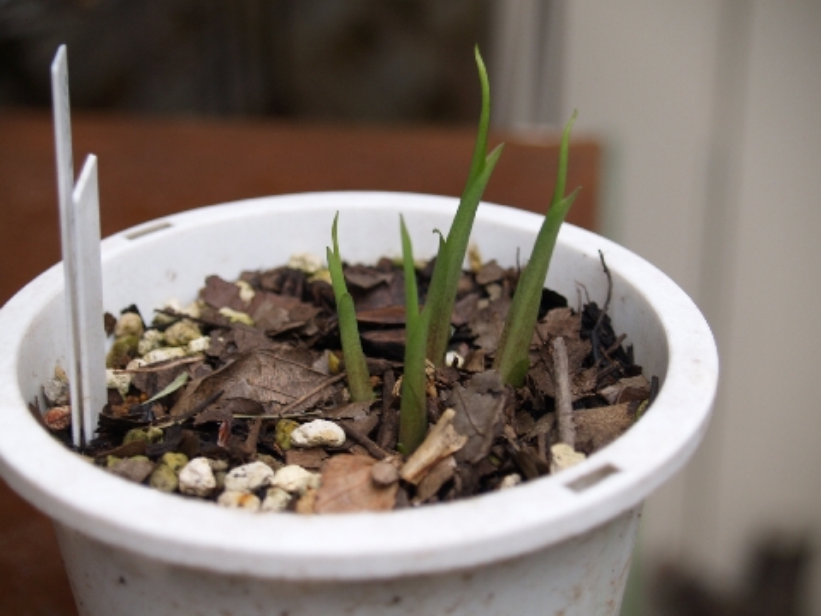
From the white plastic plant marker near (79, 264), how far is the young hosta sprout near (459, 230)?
8cm

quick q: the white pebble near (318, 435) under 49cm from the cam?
yep

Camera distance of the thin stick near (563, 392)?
30cm

